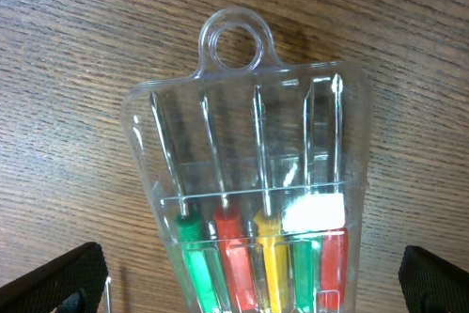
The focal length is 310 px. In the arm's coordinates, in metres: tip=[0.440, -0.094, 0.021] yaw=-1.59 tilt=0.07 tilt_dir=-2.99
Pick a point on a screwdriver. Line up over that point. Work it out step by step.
Screwdriver: pixel (228, 215)
Spot straight below the gripper: (253, 207)
Offset right in the picture ~ -0.009 m
Offset up in the picture ~ -0.004 m
Picture right, in the arm's axes = (cos(yaw), sin(yaw)) = (cos(-1.59), sin(-1.59)) = (-0.019, -1.000)
Picture up, in the arm's axes = (-sin(yaw), cos(yaw)) = (1.000, -0.019)
Move = offset right * picture right + offset up * picture up = -0.009 * (-0.019, -1.000) + (-0.004) * (1.000, -0.019) = (-0.004, 0.009) m
Target = tip + move = (0.440, -0.094) + (-0.004, 0.009) = (0.436, -0.085) m
Distance to move = sqrt((-0.004)**2 + 0.009**2) = 0.010 m
Lined up before moving (within 0.02 m)? 0.010 < 0.02, so yes
